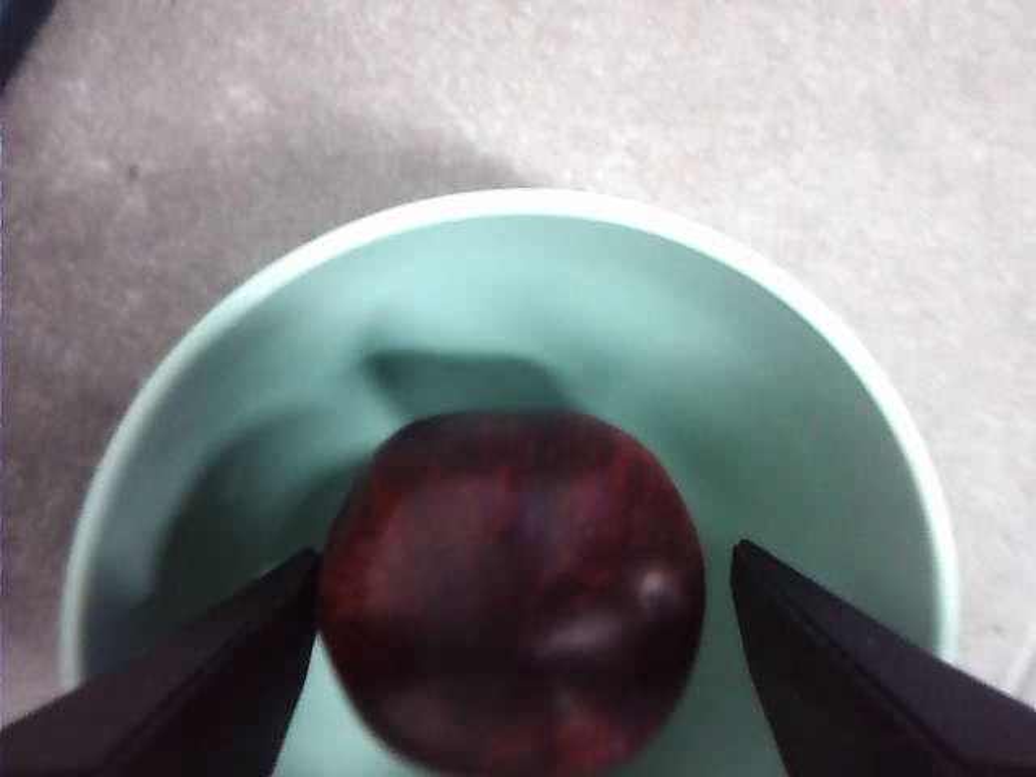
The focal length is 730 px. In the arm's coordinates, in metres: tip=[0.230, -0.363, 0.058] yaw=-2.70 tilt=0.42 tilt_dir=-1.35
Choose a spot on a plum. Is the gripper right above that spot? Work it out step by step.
Plum: at (510, 599)
Where the gripper would land: (535, 566)
Gap right in the picture ≈ -0.006 m
Gap up in the picture ≈ 0.002 m
Picture right, in the arm's axes = (cos(yaw), sin(yaw)) = (cos(-2.70), sin(-2.70)) = (-0.904, -0.427)
Picture up, in the arm's axes = (-sin(yaw), cos(yaw)) = (0.427, -0.904)
Move = gap right × picture right + gap up × picture up = -0.006 × (-0.904, -0.427) + 0.002 × (0.427, -0.904) = (0.006, 0.001) m
New position = tip + move = (0.230, -0.363) + (0.006, 0.001) = (0.236, -0.362) m
Length of the move = √(0.006² + 0.001²) = 0.006 m
Lined up (within 0.02 m)? 0.006 < 0.02, so yes
